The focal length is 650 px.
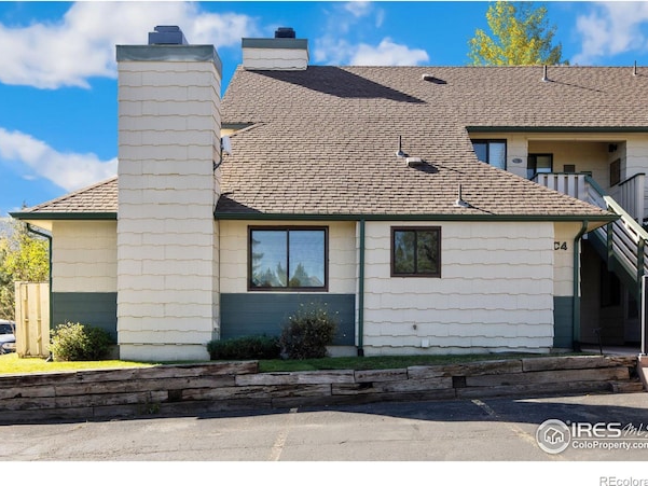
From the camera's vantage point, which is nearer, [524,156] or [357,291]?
[357,291]

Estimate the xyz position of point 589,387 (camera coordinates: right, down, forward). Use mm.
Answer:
(4114, 2241, 10105)

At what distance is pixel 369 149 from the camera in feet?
49.3

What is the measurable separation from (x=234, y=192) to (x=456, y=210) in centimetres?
450

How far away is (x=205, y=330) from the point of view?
12381 mm

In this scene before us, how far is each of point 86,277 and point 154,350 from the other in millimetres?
2099

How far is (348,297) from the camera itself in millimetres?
13071

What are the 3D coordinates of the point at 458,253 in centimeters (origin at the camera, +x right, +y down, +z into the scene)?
(266, 21, 1288)

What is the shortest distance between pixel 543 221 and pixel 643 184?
165 inches

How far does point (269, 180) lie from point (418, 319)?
4248 mm

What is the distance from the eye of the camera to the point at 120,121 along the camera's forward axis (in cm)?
1257

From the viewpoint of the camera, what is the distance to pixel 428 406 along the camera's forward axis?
9298 millimetres

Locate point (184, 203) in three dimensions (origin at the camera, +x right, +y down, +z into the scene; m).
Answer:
(-2.66, -0.76, 12.46)

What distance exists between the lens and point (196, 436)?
808 cm

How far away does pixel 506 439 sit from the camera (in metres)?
7.42

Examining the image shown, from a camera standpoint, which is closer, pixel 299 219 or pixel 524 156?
pixel 299 219

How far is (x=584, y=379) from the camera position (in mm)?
10144

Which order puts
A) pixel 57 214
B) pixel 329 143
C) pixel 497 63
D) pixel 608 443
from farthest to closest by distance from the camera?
pixel 497 63 > pixel 329 143 > pixel 57 214 > pixel 608 443

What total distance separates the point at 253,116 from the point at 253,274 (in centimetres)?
541

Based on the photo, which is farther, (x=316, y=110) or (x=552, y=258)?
(x=316, y=110)

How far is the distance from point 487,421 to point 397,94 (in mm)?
12113

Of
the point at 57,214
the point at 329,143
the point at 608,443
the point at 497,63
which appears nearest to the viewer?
the point at 608,443

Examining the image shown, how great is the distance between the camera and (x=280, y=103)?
17593mm
